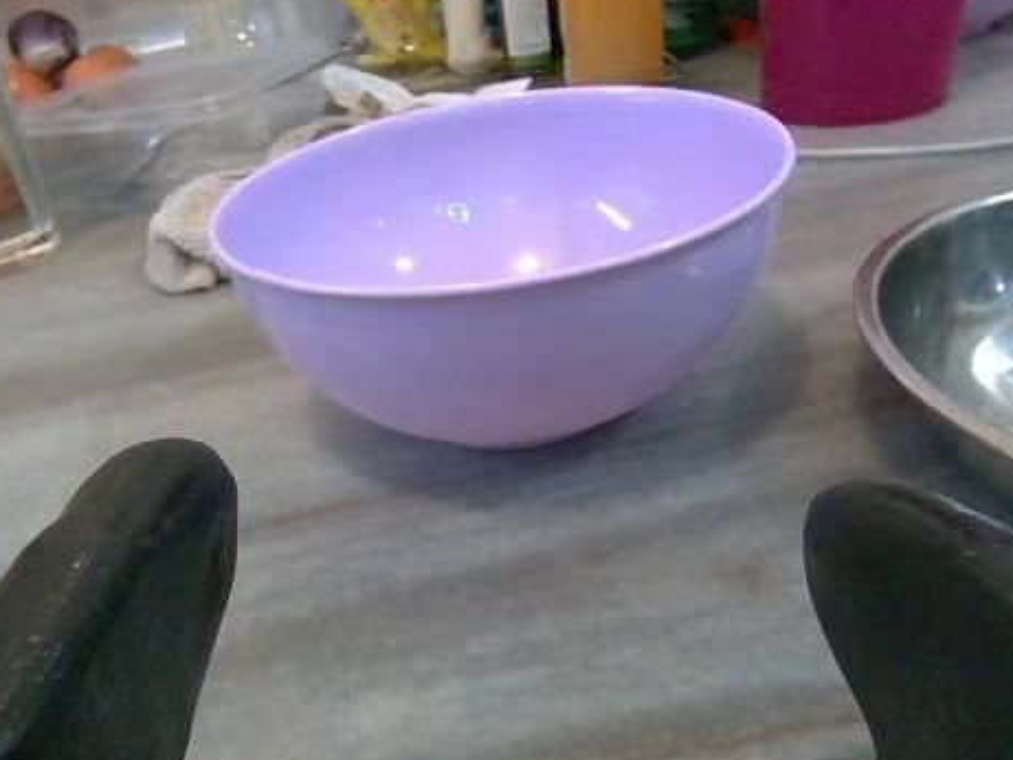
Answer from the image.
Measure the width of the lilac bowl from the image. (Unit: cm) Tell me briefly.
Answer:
I'd estimate 11.4 cm.
